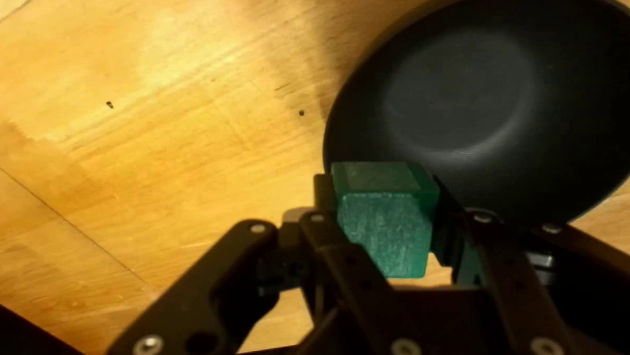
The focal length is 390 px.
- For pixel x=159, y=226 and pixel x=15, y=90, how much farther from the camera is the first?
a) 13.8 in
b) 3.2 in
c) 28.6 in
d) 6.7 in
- b) 3.2 in
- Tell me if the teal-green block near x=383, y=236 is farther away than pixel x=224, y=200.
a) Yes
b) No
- b) No
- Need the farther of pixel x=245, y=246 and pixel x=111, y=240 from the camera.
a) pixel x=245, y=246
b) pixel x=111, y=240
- b) pixel x=111, y=240
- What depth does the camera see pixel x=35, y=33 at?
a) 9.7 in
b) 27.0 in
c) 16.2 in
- a) 9.7 in
